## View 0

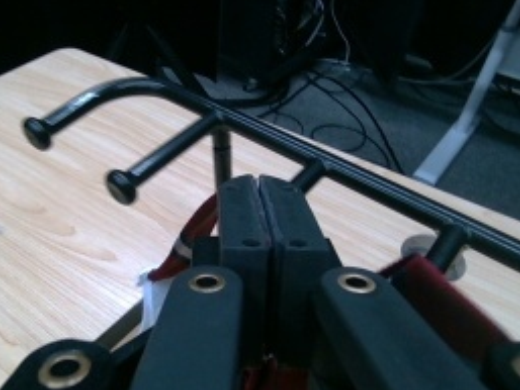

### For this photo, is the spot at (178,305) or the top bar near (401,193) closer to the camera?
the spot at (178,305)

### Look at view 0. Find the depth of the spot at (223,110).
about 16.3 centimeters

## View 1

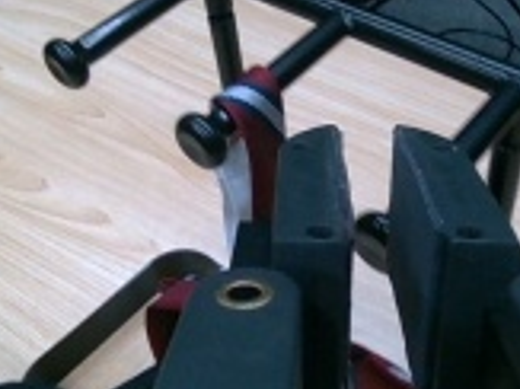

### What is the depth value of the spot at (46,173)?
about 40.9 centimeters

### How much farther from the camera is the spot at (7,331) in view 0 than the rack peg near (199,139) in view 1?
15.3 centimeters

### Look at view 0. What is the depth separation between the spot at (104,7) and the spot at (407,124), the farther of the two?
about 30.5 centimeters

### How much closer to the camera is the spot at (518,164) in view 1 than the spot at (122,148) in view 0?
29.3 centimeters

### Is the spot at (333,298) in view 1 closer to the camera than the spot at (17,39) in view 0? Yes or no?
yes

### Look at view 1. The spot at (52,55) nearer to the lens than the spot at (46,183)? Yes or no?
yes

